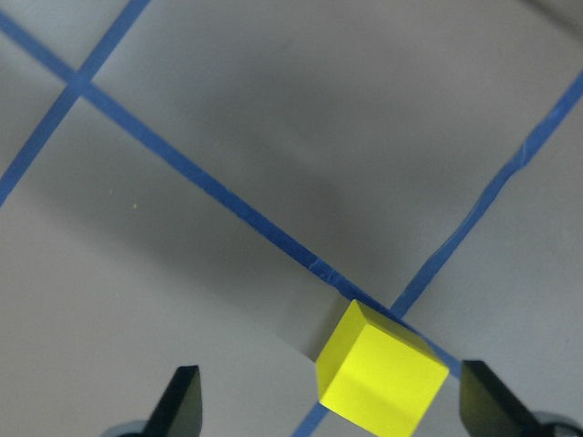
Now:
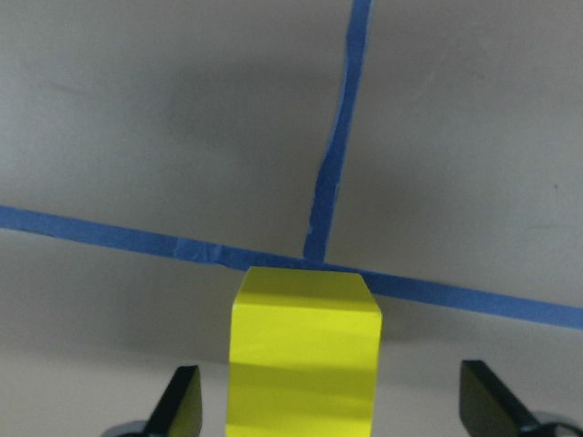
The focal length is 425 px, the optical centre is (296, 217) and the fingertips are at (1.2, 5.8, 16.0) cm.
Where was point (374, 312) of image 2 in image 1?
[444, 367]
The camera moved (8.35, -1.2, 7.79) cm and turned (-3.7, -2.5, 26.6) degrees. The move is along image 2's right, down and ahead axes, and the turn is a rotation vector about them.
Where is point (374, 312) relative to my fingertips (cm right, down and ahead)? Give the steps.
Match in image 1: (444, 367)
Lens distortion: small
Corrected for the turn = (444, 367) rotated by (3.7, 2.5, -26.6) degrees = (508, 254)
Shift in x = 508 - 374 = 134 px
Pixels from centre = 508 - 296 = 212 px
Depth = (focal length * move right - pixels from centre * move ahead) / shift = (425 * 8.35 - 212 * 7.79) / 134 = (3548.75 - 1651.48) / 134 = 1897.27 / 134 = 14.2 cm
Right of the camera = (x - centre x) * depth / focal length = (374 - 296) * 14.2 / 425 = 2.6 cm
Down from the camera = (y - centre y) * depth / focal length = (312 - 217) * 14.2 / 425 = 3.2 cm
Offset = (right, down, depth) - fingertips = (2.6, 3.2, 14.2) - (1.2, 5.8, 16.0) = (1.4, -2.6, -1.8) cm
Between the fingers? no
